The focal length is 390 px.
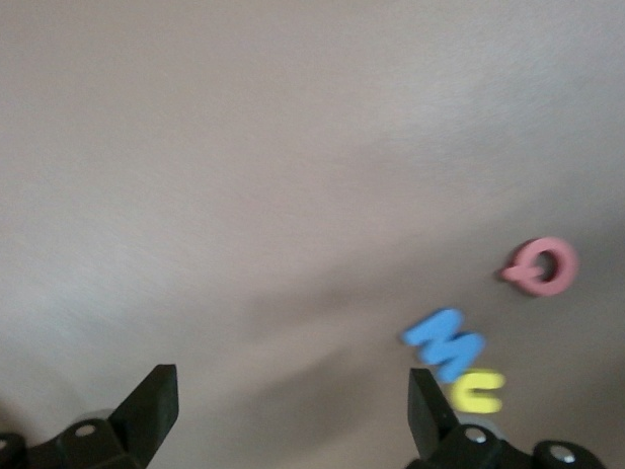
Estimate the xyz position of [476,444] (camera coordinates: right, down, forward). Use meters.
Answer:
(0.042, 0.054, 0.099)

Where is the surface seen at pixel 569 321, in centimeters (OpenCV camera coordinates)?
(15.0, 5.1, 22.4)

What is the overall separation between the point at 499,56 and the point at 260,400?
238 mm

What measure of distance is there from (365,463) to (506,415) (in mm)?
88

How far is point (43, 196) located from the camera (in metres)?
0.223

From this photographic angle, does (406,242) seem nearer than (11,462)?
No

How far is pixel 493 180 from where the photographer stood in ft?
0.723

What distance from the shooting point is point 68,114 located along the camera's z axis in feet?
0.722

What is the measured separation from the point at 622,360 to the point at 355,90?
0.221m

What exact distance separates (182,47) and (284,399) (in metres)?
0.208

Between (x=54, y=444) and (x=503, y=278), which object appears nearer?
(x=54, y=444)

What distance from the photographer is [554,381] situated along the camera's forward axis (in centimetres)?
22.6

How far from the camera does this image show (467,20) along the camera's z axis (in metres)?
0.216

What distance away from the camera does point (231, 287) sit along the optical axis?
224mm

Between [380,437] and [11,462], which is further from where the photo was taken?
[380,437]

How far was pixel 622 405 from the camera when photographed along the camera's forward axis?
22.6cm

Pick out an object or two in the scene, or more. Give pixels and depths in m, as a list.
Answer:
- yellow letter [476,391]: 0.224 m

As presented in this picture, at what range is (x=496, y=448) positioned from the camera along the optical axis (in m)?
0.098
